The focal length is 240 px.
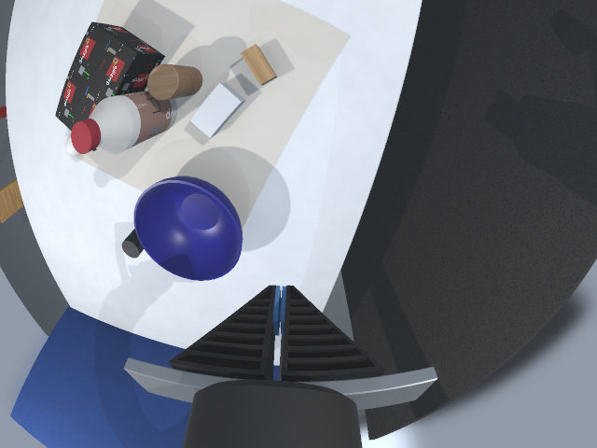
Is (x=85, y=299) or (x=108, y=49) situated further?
(x=85, y=299)

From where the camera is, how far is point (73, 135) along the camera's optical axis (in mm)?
140

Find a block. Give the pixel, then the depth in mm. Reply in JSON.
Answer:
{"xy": [216, 109], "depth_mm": 249}

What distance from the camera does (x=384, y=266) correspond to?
2.151 ft

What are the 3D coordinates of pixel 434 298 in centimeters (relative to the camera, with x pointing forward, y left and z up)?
(41.3, -26.6, -14.5)

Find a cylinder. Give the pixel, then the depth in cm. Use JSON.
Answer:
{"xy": [173, 81], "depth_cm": 19.2}

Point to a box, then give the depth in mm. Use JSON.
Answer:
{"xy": [104, 71], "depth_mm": 176}

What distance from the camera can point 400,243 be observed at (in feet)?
1.938

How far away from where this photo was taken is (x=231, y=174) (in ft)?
1.048

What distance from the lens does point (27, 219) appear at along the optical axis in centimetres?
133.3

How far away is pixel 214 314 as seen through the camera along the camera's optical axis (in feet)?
1.586

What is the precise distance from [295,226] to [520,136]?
38.2 cm

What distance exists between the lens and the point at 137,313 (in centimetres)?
50.3

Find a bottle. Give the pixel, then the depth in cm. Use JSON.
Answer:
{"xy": [123, 122], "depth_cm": 17.3}

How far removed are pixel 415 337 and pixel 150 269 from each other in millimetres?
562

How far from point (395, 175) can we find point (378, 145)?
0.420m

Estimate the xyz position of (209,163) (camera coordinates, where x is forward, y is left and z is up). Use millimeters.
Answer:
(311, 121, 82)

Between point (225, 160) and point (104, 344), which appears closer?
point (225, 160)

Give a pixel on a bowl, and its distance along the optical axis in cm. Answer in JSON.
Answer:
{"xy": [188, 228], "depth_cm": 35.9}

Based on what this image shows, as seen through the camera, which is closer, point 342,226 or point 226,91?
point 226,91

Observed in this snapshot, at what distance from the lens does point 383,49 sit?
0.232m

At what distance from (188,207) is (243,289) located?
0.188 meters
